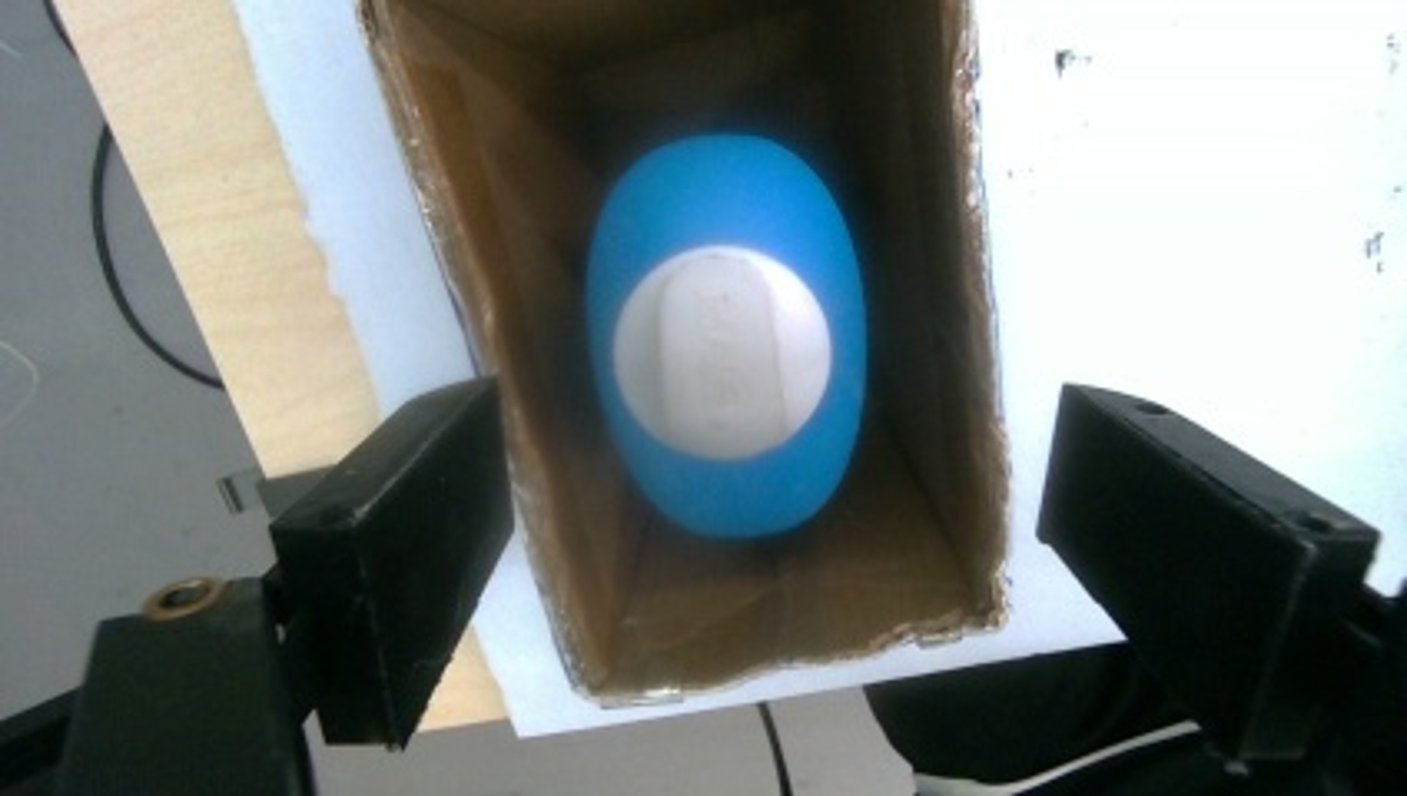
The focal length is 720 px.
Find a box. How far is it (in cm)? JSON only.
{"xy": [539, 91], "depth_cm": 21.0}
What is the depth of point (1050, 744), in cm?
44.1
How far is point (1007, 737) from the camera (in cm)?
44.7
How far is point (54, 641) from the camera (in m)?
1.193
